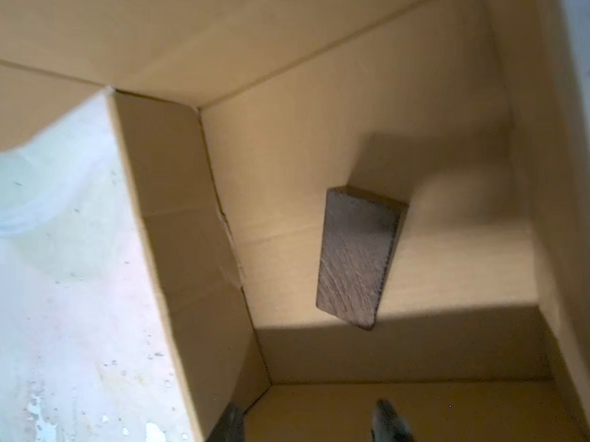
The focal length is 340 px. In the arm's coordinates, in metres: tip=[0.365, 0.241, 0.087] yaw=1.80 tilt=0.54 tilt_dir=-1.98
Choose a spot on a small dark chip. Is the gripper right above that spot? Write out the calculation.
Small dark chip: pixel (361, 256)
Spot straight below the gripper: (367, 317)
Offset right in the image ≈ -0.004 m
Offset up in the image ≈ 0.028 m
Image right, in the arm's axes = (cos(yaw), sin(yaw)) = (cos(1.80), sin(1.80)) = (-0.227, 0.974)
Image up, in the arm's axes = (-sin(yaw), cos(yaw)) = (-0.974, -0.227)
Move = offset right * image right + offset up * image up = -0.004 * (-0.227, 0.974) + 0.028 * (-0.974, -0.227) = (-0.026, -0.010) m
New position = tip + move = (0.365, 0.241) + (-0.026, -0.010) = (0.339, 0.231) m
Distance to move = sqrt((-0.026)^2 + (-0.010)^2) = 0.028 m
Lined up (within 0.02 m)? 0.028 >= 0.02, so no
